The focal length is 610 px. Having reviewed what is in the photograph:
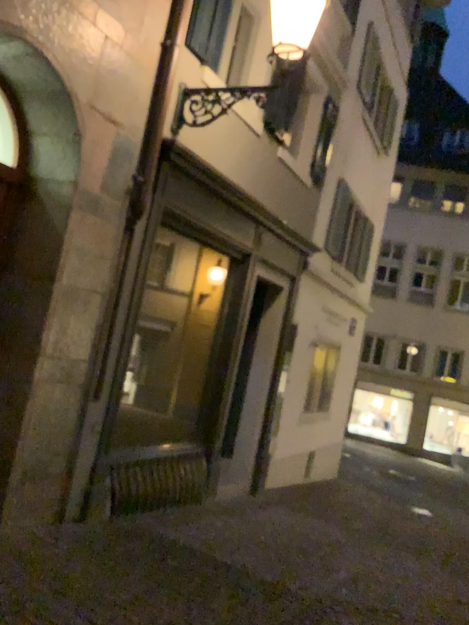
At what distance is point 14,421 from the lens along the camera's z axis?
4216mm

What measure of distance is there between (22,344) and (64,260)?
667mm

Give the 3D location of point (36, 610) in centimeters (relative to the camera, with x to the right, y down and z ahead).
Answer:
(-98, 148, 305)

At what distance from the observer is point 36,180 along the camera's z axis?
14.4 feet

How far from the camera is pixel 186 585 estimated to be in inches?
157

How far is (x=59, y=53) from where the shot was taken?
3.91 m

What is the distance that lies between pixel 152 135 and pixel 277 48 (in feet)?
3.97

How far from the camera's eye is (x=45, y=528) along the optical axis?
4.25 m

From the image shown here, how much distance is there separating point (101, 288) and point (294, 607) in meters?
2.67

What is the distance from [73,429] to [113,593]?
1445 millimetres

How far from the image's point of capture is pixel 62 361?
4433mm

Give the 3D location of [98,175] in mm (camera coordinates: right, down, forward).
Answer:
(-1009, -1023, 4488)

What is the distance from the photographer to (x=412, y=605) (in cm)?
472

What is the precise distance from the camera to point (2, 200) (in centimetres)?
429

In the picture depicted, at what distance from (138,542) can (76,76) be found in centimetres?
339

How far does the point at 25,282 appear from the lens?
170 inches

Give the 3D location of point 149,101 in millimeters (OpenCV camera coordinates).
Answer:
(-673, -1679, 4790)
